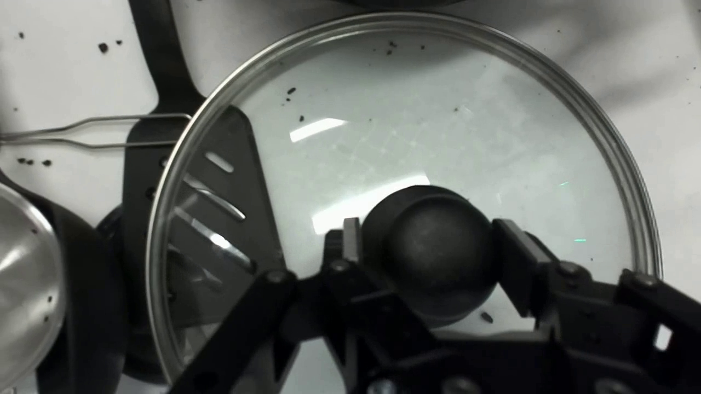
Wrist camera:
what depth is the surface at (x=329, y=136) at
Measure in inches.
The surface at (x=329, y=136) sits about 8.9 in away.
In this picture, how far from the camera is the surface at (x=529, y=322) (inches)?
8.8 in from the camera.
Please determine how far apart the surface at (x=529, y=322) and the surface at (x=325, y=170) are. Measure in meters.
About 0.141 m.
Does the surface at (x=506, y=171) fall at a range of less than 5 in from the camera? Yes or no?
no
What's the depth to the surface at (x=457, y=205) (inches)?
It's about 6.3 in away.
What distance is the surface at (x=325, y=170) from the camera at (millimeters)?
It's about 226 mm away.
